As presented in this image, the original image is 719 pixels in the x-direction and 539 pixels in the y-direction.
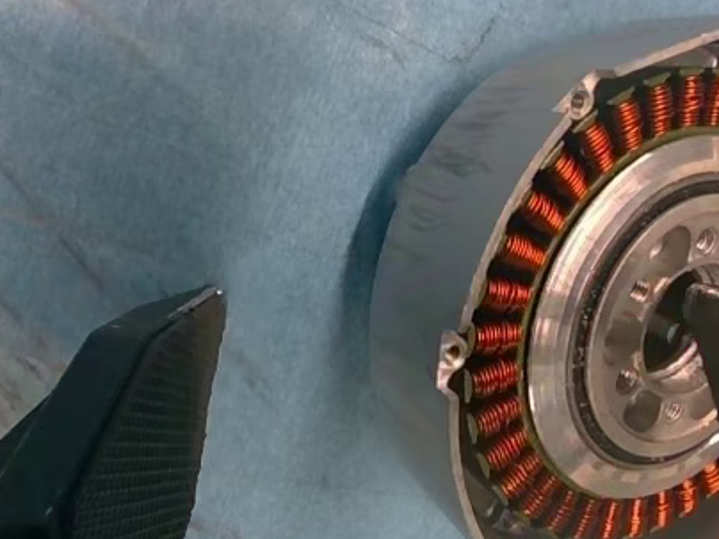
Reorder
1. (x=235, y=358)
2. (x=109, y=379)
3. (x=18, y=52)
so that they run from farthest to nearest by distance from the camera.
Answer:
(x=235, y=358), (x=18, y=52), (x=109, y=379)

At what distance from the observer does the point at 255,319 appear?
11.7cm

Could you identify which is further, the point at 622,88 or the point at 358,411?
the point at 358,411

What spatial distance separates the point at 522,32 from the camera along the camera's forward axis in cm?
12.4

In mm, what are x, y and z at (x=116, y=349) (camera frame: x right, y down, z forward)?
(-25, 8, 75)

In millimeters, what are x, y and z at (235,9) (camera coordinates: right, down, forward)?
(-18, -38, 101)

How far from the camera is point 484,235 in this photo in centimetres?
9.5

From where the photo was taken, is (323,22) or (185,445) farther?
(323,22)

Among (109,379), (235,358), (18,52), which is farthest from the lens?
(235,358)

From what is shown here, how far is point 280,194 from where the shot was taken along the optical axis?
0.369 ft

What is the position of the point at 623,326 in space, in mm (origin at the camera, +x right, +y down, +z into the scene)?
(42, 9, 113)

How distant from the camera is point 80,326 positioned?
104 millimetres

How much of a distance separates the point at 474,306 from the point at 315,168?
36mm

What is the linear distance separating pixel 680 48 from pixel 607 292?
0.124 ft

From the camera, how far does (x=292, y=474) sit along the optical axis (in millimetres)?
131

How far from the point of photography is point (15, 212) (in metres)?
0.095

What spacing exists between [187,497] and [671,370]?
3.14 inches

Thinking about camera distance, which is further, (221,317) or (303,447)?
(303,447)

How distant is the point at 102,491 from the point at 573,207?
0.074 m

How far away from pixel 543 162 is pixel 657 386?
0.151 feet

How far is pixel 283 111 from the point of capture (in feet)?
0.358

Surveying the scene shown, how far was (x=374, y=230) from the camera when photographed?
122 mm

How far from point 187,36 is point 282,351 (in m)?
0.053
